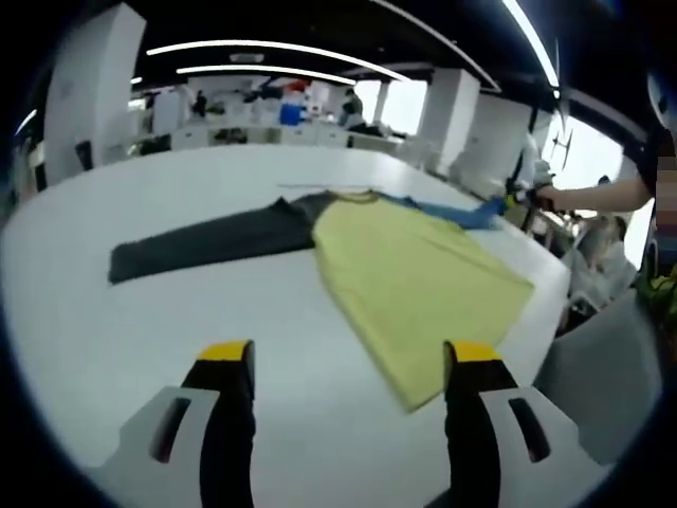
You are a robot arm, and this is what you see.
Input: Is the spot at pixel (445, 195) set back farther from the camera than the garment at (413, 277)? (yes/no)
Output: yes
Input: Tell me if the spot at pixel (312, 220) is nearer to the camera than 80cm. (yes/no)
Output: yes
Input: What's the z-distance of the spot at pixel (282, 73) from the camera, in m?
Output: approximately 4.567m
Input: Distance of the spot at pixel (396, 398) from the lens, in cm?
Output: approximately 15.6cm
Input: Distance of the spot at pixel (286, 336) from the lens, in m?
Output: approximately 0.192m
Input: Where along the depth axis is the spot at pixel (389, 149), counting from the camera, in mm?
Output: approximately 2819mm
